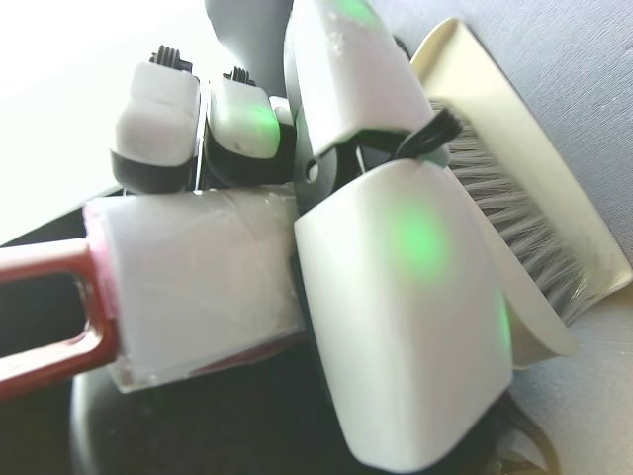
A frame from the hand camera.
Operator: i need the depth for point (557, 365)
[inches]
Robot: Approximately 10.5 in.
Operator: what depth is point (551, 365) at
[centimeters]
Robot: Approximately 27.5 cm.
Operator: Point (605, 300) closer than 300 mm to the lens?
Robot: Yes.
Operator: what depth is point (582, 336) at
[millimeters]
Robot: Approximately 222 mm.
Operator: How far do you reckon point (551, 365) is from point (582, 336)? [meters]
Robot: Approximately 0.069 m.
